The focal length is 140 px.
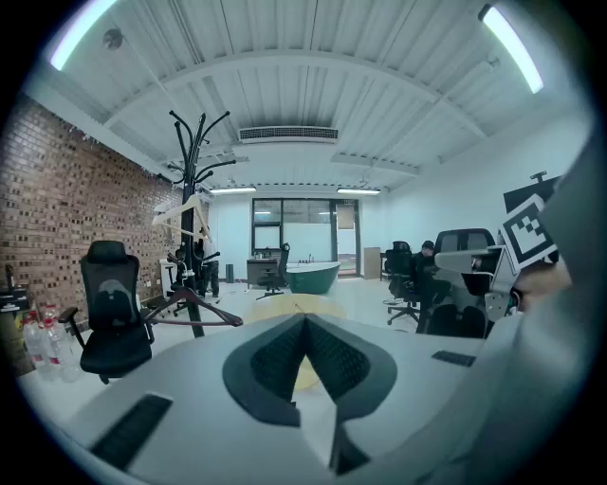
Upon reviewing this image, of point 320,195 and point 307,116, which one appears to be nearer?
point 307,116

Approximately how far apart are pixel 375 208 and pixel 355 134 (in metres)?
3.956

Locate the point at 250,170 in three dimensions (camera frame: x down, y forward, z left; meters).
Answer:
(-2.259, 4.328, 1.773)

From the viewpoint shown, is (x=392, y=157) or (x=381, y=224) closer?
(x=392, y=157)

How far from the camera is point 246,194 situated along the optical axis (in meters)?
5.882

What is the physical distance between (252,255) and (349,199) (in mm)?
5001

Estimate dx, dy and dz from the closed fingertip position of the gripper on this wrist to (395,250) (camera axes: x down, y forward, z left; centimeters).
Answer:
(16.9, 253.1, -180.8)

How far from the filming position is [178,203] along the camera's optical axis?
370.4cm

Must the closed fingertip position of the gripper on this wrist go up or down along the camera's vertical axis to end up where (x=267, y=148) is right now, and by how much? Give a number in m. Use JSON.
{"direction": "up", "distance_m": 1.956}

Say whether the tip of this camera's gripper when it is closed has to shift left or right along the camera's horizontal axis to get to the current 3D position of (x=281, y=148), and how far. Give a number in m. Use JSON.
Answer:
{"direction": "left", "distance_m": 0.503}

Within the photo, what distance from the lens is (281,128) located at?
2.250 meters

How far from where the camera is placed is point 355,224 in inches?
250.98

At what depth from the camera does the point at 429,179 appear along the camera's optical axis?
3.595 meters

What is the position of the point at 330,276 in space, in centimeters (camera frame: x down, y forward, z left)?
(107.8, 413.8, -75.2)

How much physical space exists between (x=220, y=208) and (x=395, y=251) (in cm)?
648.5

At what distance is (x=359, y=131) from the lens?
106.22 inches

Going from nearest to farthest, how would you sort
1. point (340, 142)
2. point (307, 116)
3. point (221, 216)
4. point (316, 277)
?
point (307, 116), point (340, 142), point (316, 277), point (221, 216)

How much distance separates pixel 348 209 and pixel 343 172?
2050mm

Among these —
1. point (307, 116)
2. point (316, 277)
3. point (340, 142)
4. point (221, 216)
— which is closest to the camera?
point (307, 116)

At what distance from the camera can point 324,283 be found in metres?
4.109

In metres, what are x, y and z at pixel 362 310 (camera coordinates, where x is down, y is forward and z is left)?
(1.600, 2.948, -1.304)

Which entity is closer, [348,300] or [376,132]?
[376,132]

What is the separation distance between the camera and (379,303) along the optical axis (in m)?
3.218

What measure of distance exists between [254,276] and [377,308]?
376.8cm

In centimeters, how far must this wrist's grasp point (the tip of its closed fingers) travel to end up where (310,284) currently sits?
412.6

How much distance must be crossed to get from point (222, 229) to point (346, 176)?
5420 millimetres

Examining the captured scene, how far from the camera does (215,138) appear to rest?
2.611m
